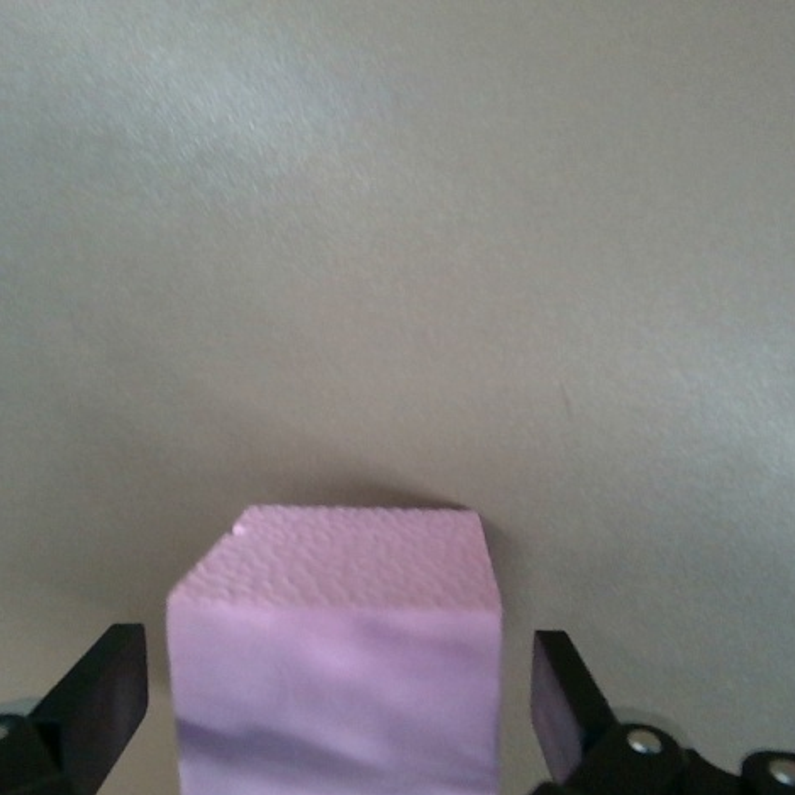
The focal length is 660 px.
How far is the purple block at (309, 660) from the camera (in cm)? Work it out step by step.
True size ≈ 5.6 cm
Endpoints: (172, 660), (499, 660)
Size in the image = 499 − 172 = 327 px
Distance from the camera = focal length × true size / size in the image = 660 × 5.6 / 327 = 11.3 cm
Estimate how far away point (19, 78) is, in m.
0.159
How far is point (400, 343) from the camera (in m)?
0.163
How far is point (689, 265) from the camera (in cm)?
15.6
